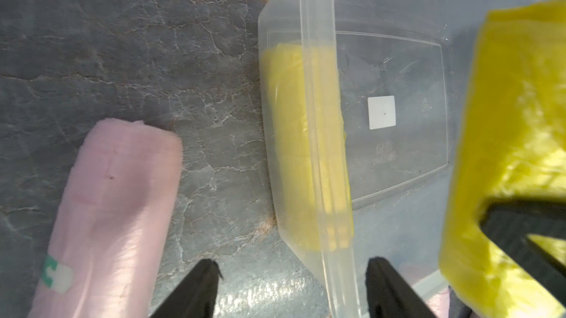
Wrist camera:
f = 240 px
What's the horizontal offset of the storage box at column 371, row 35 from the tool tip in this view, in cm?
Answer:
It's 8.6 cm right.
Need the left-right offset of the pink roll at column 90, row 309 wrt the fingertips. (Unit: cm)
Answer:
Estimate: 8.3 cm left.
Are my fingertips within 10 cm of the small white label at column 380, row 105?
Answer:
No.
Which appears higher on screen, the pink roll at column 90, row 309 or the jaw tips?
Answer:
The jaw tips are higher in the photo.
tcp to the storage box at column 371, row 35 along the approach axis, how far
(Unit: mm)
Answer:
I'd say 203 mm.
